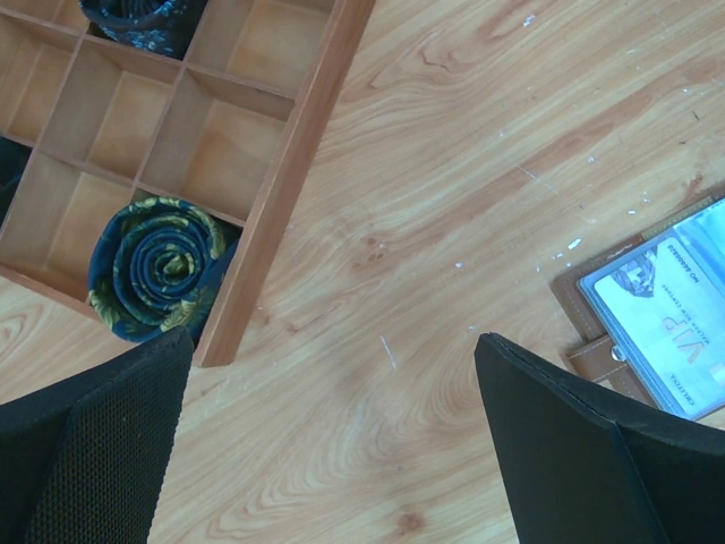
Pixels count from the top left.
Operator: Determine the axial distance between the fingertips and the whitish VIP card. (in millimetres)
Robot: 82 millimeters
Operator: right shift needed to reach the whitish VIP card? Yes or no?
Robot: Yes
